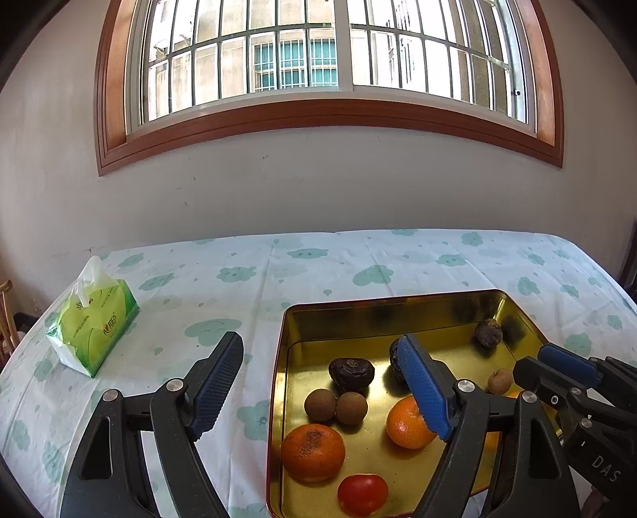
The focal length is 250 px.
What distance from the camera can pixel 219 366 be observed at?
87 mm

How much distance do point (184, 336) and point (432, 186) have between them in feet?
2.036

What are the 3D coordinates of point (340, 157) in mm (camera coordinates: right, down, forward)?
(47, -264, 531)

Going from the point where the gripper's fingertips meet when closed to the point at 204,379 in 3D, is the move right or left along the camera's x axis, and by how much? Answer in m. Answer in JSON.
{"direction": "left", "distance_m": 0.042}

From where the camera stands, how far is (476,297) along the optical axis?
222mm

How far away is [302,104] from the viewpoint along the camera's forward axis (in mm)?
462

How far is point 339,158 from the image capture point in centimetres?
53.2

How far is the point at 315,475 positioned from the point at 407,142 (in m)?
0.628

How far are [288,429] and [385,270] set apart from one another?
10.49 inches

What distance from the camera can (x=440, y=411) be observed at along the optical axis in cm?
6.6

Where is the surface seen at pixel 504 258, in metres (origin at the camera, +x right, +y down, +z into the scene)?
(0.361, -0.022, 0.380)

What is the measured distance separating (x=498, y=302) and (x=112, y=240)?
99.7cm

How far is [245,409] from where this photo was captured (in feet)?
0.572

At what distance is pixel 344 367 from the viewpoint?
0.180 m

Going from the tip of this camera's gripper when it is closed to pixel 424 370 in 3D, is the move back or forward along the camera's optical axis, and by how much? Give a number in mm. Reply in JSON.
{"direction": "back", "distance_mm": 45}

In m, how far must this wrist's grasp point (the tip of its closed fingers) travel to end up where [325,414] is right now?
0.077

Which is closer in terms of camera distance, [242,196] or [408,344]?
[408,344]

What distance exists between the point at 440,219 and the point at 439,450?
0.595m

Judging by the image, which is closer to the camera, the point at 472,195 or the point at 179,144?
the point at 179,144

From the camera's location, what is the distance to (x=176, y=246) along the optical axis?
1.528ft

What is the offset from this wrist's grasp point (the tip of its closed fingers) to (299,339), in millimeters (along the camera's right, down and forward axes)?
(-20, 34, 104)

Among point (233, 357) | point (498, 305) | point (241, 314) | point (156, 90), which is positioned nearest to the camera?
point (233, 357)

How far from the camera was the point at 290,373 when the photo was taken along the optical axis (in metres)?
0.208

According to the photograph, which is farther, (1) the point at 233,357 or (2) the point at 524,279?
(2) the point at 524,279

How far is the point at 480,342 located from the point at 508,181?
61.7cm

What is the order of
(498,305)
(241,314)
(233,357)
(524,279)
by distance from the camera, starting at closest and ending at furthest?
(233,357) < (498,305) < (241,314) < (524,279)

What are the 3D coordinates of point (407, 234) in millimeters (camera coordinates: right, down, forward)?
(179, -74, 477)
